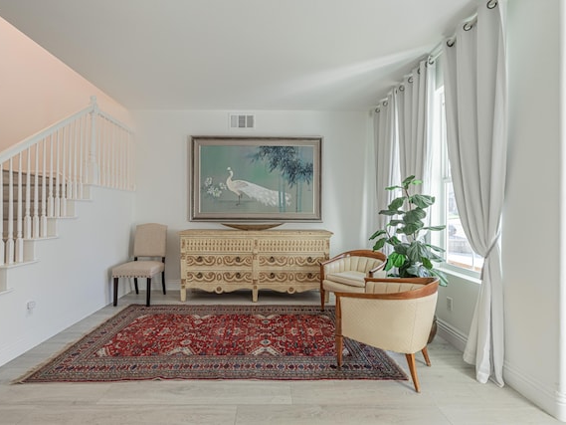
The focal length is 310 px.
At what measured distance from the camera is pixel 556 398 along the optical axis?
1897 mm

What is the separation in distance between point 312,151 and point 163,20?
9.19 feet

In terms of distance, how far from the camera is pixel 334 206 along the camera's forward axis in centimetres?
489

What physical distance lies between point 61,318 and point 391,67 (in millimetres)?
4375

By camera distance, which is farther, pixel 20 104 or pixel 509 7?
pixel 20 104

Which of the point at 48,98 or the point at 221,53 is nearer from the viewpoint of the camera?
the point at 221,53

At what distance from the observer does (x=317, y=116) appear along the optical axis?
488 centimetres

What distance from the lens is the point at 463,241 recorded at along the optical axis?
302 centimetres

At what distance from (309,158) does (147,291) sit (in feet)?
9.77

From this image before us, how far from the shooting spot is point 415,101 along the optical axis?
11.1 ft

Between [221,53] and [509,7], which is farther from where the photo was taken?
[221,53]

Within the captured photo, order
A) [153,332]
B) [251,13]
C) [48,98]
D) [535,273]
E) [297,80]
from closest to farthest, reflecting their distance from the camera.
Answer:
[535,273]
[251,13]
[153,332]
[297,80]
[48,98]

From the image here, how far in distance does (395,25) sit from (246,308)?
3.39 metres

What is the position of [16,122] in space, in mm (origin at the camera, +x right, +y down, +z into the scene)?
(-3735, -1253, 4173)

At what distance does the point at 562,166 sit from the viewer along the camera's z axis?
1.89 metres

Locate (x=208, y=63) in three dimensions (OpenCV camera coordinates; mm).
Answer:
(-799, -1591, 3255)

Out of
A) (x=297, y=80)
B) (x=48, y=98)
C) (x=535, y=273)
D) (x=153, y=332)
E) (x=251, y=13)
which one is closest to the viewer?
(x=535, y=273)

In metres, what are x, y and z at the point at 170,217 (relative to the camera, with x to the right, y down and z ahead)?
(-1.76, 0.08, 4.76)

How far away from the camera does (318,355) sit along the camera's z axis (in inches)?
103

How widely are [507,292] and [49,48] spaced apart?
178 inches

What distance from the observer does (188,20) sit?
2521 mm

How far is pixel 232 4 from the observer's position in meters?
2.33

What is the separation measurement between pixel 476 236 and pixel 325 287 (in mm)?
1749
